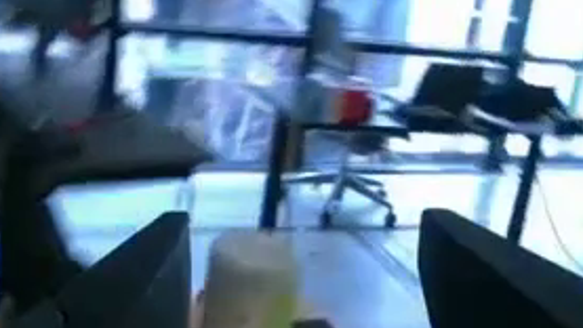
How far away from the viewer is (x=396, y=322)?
2.927m

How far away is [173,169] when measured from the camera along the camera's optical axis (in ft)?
4.420

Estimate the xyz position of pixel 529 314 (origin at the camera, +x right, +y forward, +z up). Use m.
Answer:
(0.025, 0.075, -0.016)

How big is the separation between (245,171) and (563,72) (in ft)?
7.528

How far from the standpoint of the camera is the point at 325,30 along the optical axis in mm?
3995

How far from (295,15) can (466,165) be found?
1644 mm

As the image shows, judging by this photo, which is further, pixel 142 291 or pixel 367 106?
pixel 367 106

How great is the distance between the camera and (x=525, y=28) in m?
4.448

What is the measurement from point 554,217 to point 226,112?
82.35 inches

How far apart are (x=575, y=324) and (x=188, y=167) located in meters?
1.316

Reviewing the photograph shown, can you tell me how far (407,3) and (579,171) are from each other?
2.067 meters

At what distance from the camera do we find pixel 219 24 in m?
3.776

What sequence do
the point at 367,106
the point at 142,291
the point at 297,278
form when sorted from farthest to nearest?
1. the point at 367,106
2. the point at 297,278
3. the point at 142,291

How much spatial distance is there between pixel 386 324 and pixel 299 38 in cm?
178.3

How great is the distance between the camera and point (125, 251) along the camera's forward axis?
8.8cm

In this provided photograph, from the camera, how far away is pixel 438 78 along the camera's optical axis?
119.03 inches

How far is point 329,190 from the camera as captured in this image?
4.005m

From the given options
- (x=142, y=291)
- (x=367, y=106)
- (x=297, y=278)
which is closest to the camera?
(x=142, y=291)

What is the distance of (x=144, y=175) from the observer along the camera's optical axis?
1.314m

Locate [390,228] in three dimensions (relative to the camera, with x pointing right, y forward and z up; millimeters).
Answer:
(541, 3842, -347)

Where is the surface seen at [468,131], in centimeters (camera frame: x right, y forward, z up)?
(75.2, 295.8, 14.5)

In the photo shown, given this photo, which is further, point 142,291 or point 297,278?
point 297,278
